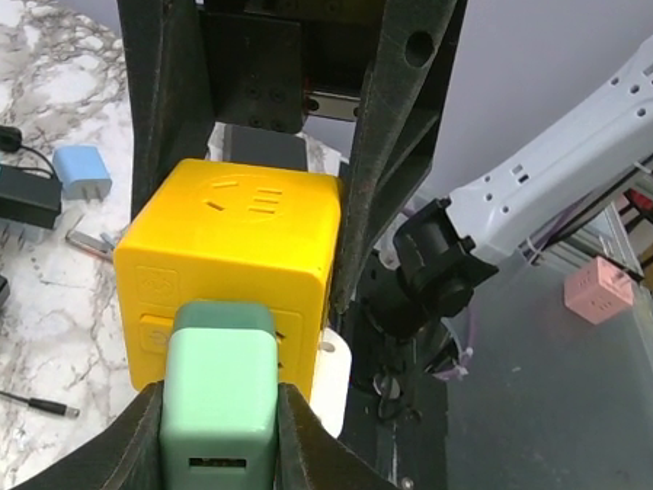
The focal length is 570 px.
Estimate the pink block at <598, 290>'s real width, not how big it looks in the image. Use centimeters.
About 8.5 centimeters.
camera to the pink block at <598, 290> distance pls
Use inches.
About 30.3 inches.
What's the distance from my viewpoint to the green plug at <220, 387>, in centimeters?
About 12.7 centimeters.
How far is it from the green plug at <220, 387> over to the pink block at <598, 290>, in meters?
About 0.807 meters.
